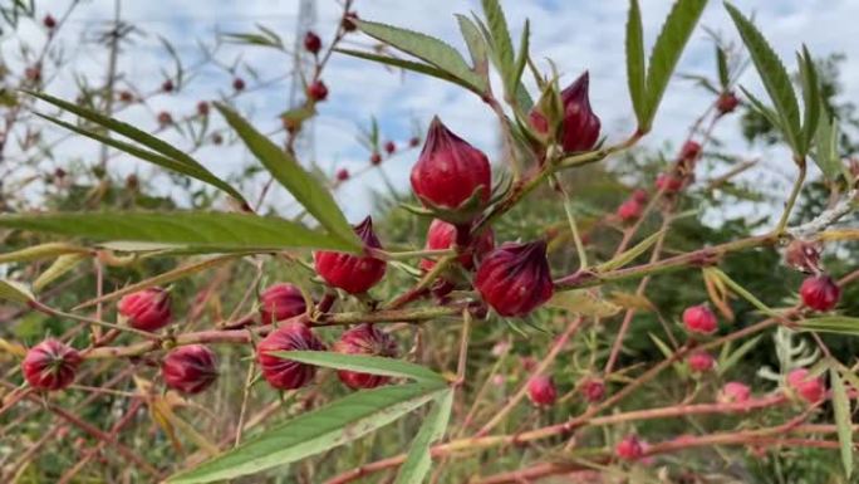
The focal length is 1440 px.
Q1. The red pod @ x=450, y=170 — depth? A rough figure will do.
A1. approx. 22 in

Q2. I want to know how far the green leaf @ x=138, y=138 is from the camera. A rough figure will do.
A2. approx. 20 in

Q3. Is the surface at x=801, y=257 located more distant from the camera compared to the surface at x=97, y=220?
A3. yes

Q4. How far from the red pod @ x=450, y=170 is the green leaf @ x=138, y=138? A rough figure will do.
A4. approx. 5 in

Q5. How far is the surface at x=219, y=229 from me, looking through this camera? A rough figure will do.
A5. approx. 18 in

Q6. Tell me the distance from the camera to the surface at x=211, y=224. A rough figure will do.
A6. approx. 18 in

